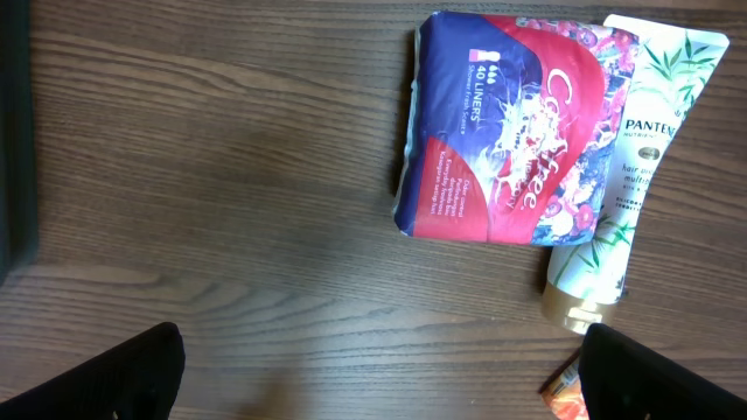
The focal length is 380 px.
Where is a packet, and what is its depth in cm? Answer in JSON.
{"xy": [522, 82], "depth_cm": 20.8}
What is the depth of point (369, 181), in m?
0.280
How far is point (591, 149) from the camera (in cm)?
21.9
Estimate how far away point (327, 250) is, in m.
0.292
